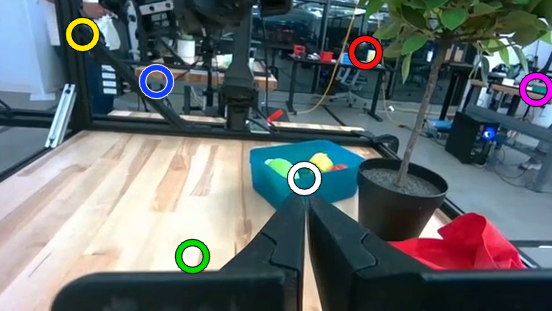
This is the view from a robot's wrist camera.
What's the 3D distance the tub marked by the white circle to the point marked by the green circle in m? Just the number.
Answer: 0.18
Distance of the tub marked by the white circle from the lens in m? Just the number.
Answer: 0.44
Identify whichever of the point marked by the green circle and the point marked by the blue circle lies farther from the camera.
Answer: point marked by the blue circle
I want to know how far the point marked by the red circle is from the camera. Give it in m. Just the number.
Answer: 4.36
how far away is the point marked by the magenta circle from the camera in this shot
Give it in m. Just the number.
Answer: 2.81
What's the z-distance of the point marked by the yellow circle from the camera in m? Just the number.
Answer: 0.64
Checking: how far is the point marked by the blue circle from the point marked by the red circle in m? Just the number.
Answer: 3.50
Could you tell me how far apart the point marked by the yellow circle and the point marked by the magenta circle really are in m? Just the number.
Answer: 3.65
